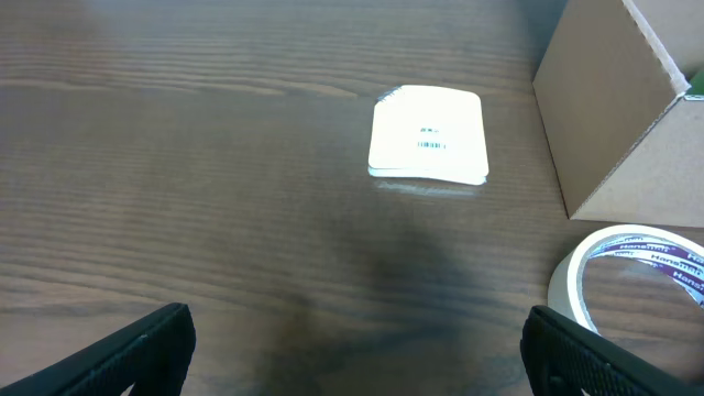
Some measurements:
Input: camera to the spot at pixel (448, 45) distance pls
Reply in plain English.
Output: 12.9 in.
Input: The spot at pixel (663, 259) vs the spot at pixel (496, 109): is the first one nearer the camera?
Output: yes
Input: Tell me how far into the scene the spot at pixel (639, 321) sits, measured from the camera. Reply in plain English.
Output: That's 7.4 in.
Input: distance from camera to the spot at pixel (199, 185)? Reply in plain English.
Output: I'd estimate 9.7 in.
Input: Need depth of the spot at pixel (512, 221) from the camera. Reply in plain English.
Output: Around 8.8 in.
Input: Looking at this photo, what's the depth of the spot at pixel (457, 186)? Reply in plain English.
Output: Estimated at 9.4 in.
